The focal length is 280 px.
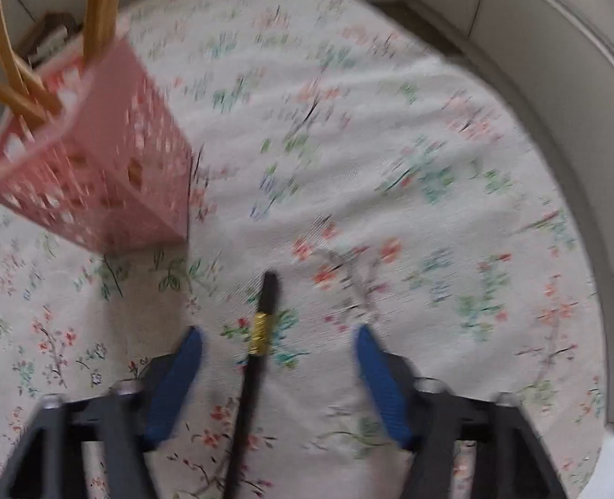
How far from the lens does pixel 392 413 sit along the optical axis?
0.08 metres

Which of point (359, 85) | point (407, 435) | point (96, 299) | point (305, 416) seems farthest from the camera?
point (359, 85)

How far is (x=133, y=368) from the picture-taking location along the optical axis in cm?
12.2

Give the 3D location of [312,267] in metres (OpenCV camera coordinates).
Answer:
(0.003, 0.008, 0.137)

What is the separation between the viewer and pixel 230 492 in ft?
0.33

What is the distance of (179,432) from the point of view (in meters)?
0.11

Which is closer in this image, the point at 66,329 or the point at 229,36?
the point at 66,329

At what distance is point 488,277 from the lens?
0.13m

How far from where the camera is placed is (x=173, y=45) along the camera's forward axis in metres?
0.21

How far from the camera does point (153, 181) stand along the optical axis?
0.11m

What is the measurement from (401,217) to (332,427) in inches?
4.29

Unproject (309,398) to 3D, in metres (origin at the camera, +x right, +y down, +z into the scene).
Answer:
(0.003, 0.067, 0.117)

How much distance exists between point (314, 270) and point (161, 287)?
3.20 inches

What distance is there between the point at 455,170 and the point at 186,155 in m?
0.16

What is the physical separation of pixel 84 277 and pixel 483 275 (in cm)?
23.6

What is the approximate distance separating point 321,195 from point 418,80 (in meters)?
0.13

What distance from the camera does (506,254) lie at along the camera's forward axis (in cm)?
13.3

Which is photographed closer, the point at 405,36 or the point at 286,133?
the point at 286,133

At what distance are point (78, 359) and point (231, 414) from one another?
0.348 ft

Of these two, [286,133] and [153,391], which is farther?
[286,133]

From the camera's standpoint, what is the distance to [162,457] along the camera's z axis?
10.6 cm

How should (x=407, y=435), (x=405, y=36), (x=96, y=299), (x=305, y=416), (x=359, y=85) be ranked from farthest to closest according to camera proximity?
(x=405, y=36) → (x=359, y=85) → (x=96, y=299) → (x=305, y=416) → (x=407, y=435)

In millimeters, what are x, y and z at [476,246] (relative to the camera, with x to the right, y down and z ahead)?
(93, -2, 135)
